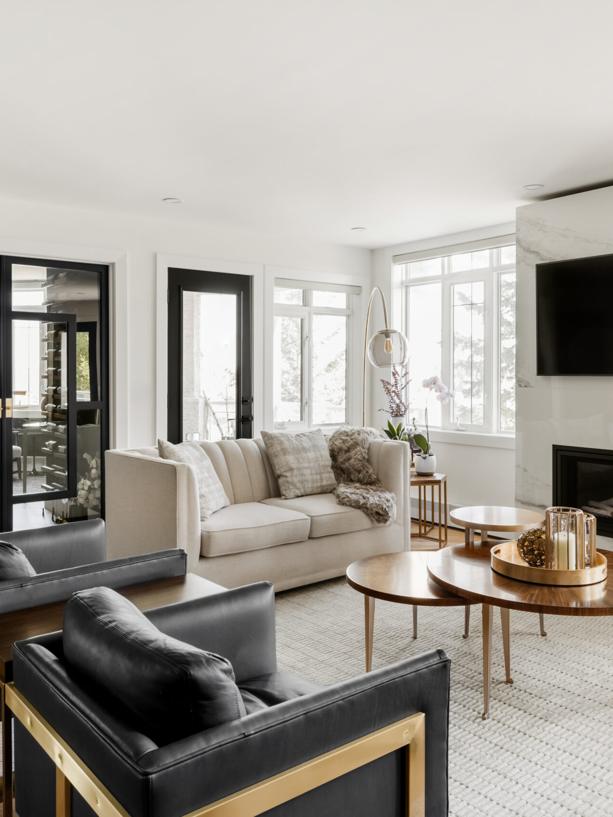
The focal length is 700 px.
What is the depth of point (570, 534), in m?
2.65
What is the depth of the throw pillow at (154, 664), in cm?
125.6
